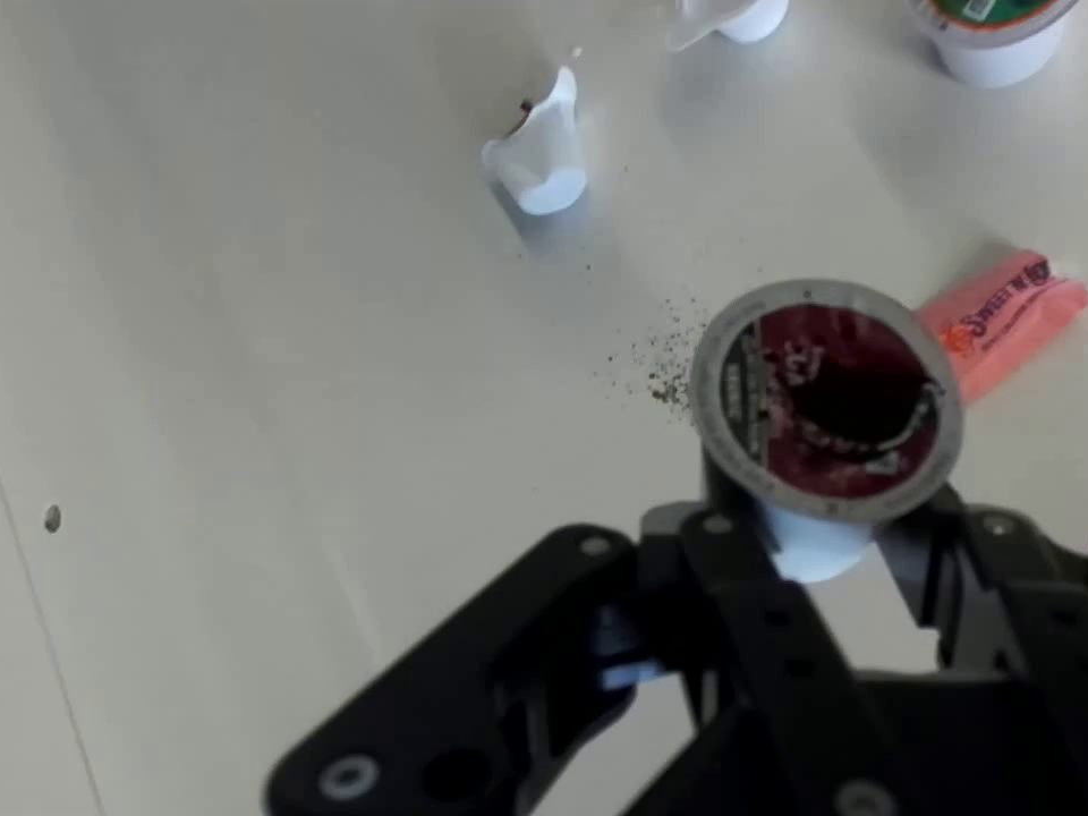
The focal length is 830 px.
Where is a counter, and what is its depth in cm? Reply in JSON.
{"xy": [264, 363], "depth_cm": 37.1}
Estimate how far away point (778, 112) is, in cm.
28.4
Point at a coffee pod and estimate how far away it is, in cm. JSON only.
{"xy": [825, 417], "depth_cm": 14.7}
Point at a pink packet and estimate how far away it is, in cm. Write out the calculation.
Location: (1005, 323)
Edges: (975, 273), (1033, 354)
Apparent size = sqrt((1033 - 975)**2 + (354 - 273)**2) = 100 px
Actual size ~ 3.0 cm
Distance = focal length * actual size / apparent size = 830 * 3.0 / 100 = 24.9 cm
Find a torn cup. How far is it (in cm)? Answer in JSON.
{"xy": [541, 160], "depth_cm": 29.6}
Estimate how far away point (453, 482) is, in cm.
33.1
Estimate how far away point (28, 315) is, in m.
0.438
